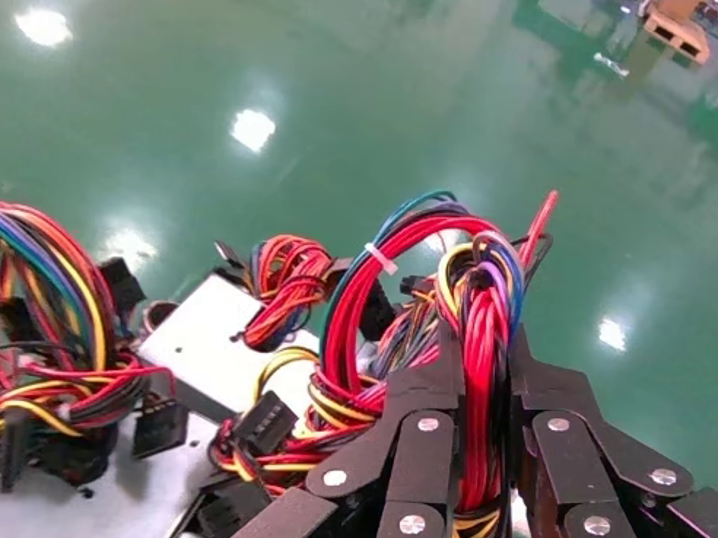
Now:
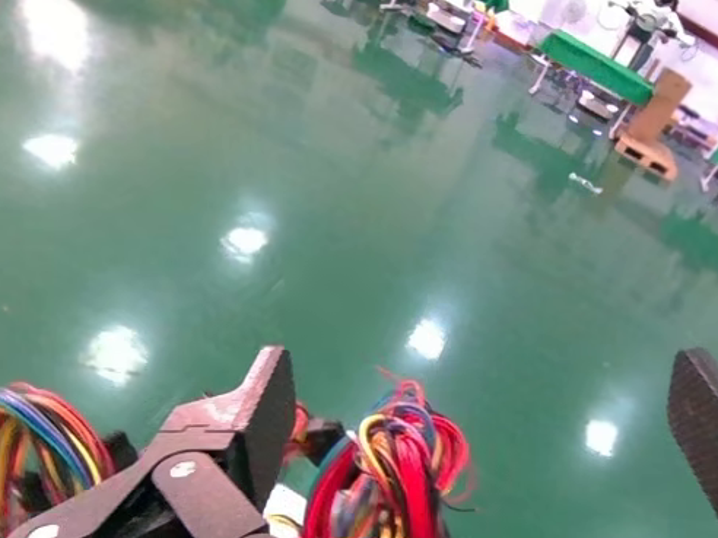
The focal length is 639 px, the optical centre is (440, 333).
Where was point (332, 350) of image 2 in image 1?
[345, 237]
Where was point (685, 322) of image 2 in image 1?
[707, 217]
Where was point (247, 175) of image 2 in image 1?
[252, 51]
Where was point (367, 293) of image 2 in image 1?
[380, 179]
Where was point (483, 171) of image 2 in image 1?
[502, 50]
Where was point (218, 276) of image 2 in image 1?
[227, 160]
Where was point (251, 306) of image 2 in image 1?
[261, 190]
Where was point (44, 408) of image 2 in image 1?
[25, 224]
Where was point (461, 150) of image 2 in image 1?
[479, 28]
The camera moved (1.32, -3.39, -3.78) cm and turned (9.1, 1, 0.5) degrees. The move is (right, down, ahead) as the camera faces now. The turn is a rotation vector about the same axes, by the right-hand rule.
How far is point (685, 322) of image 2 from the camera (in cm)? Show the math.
Match in image 1: (707, 217)
Lens distortion: small
Without the rotation = (707, 217) rotated by (-9.1, -1, -0.5) degrees = (689, 318)
Disparity in x = 689 - 685 = 4 px, too small to triangulate
Depth by eye ≈ 345.1 cm
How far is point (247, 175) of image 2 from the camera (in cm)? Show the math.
Match in image 1: (252, 51)
Lens distortion: small
Without the rotation = (252, 51) rotated by (-9.1, -1, -0.5) degrees = (248, 166)
Disparity in y = 166 - 175 = -9 px, too small to triangulate
Depth by eye ≈ 258.5 cm
